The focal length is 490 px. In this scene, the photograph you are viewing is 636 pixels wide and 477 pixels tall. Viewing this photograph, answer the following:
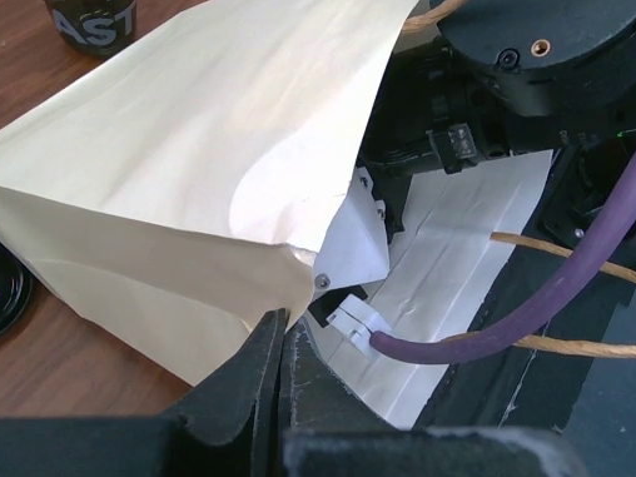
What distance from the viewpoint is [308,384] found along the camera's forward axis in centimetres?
9.0

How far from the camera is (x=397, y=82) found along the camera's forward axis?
0.679 ft

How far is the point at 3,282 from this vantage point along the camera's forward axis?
33.2cm

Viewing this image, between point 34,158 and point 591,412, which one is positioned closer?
point 34,158

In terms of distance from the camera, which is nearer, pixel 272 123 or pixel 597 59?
pixel 597 59

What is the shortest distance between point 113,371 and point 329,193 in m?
0.282

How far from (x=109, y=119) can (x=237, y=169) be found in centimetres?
10.0

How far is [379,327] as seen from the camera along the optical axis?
0.183 metres

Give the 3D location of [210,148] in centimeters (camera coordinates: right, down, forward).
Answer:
(-3.5, -3.0, 16.0)

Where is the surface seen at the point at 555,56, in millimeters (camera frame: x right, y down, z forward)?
(57, -43, 117)

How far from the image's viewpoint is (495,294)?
1.430ft

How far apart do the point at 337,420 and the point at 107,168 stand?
0.151 metres

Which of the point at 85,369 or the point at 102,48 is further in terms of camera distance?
the point at 102,48

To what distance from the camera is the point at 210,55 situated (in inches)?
8.05

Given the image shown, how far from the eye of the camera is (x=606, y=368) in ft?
1.415

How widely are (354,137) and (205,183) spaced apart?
0.049m

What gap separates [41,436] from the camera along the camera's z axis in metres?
0.033

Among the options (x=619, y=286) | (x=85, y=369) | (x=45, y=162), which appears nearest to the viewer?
(x=45, y=162)

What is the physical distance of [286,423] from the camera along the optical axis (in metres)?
0.072

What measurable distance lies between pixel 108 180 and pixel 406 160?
124 mm

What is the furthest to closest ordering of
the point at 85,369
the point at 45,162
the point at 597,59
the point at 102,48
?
the point at 102,48 → the point at 85,369 → the point at 45,162 → the point at 597,59

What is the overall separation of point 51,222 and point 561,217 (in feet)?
1.453

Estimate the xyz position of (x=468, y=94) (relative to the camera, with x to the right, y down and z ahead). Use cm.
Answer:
(6.0, -5.7, 19.4)
